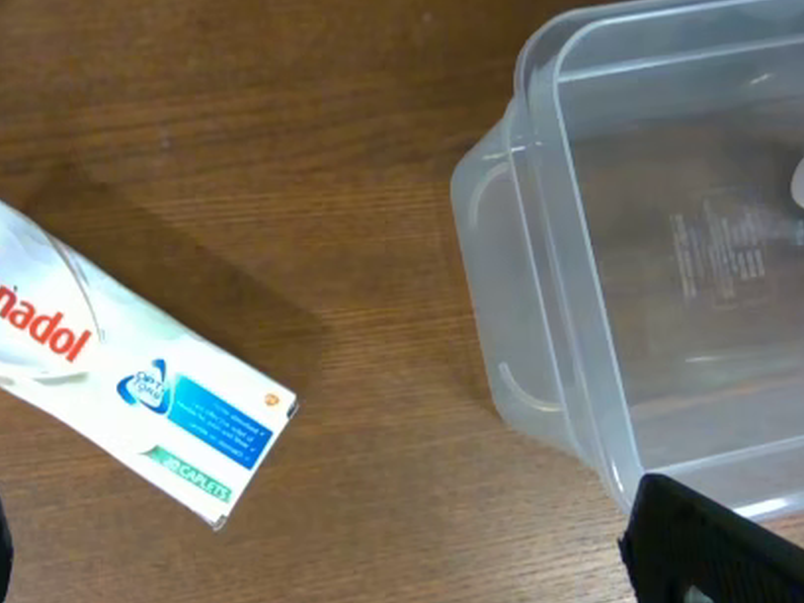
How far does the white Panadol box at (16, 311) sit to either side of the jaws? 9.6 centimeters left, approximately.
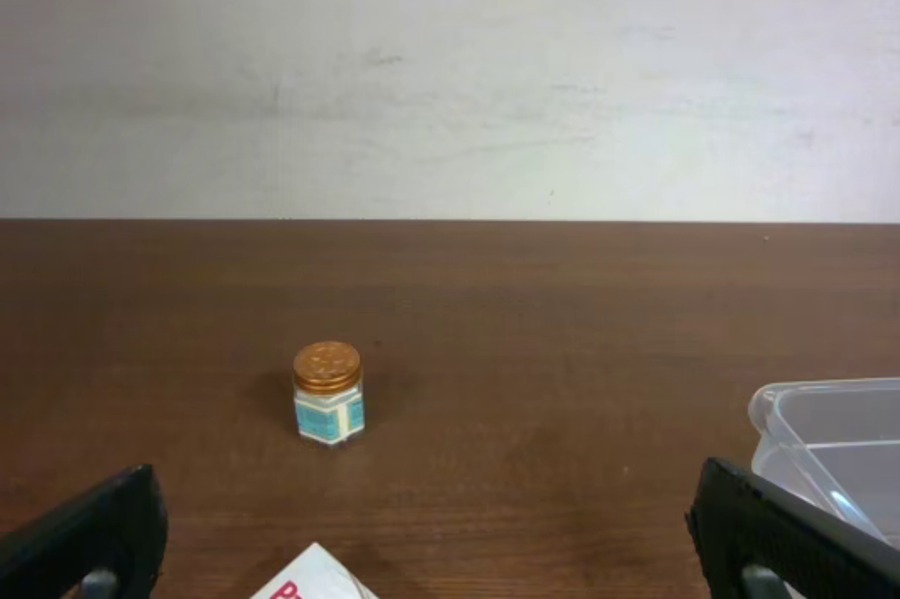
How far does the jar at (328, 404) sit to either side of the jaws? 5.9 centimeters left, approximately.
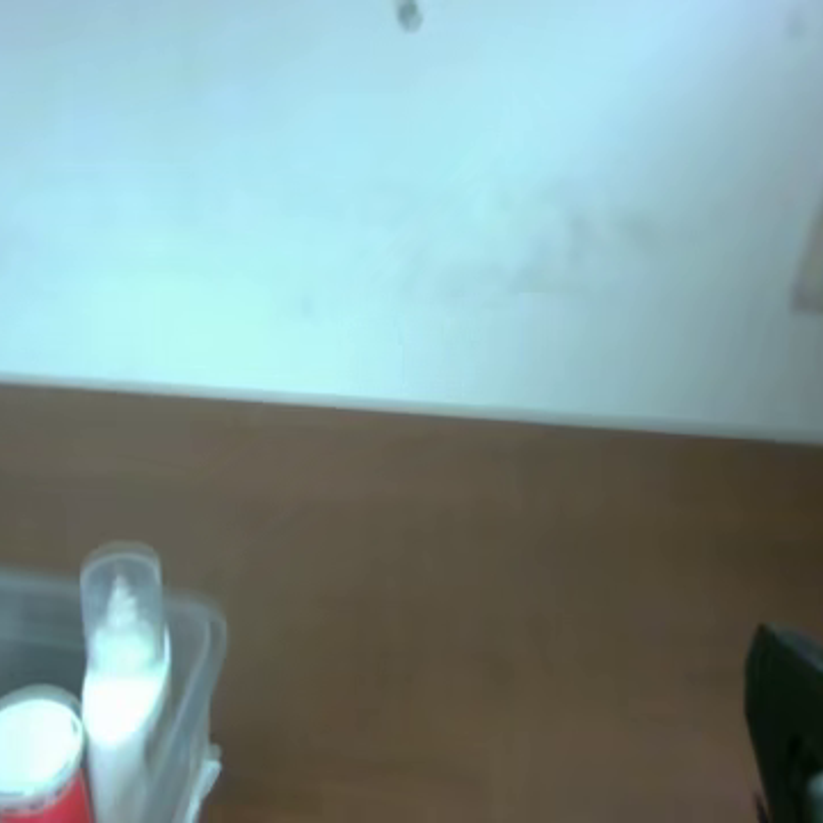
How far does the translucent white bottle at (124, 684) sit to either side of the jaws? 7.5 centimeters left, approximately.
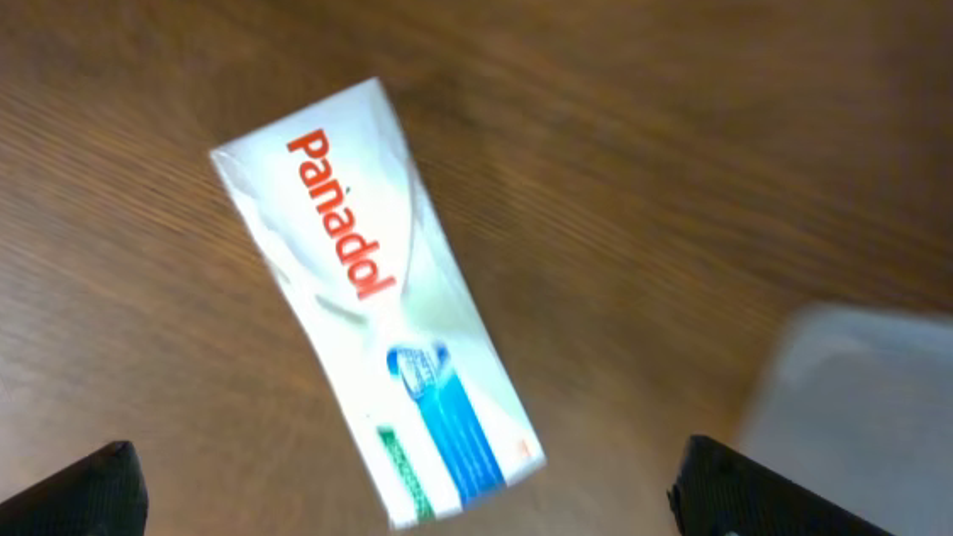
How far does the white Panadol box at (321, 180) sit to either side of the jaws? 2.5 centimeters left, approximately.
